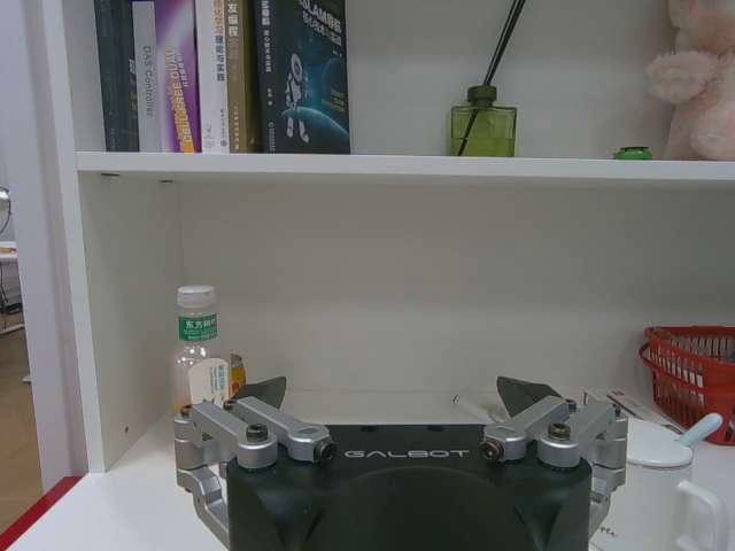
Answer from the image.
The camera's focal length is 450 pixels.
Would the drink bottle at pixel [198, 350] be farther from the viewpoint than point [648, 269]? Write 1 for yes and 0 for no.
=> 0
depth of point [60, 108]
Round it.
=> Approximately 42cm.
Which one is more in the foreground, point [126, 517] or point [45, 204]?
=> Point [126, 517].
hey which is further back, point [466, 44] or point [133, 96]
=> Point [466, 44].
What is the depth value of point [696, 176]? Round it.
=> Approximately 43cm.
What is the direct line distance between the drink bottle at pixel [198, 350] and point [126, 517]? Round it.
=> Approximately 16cm.
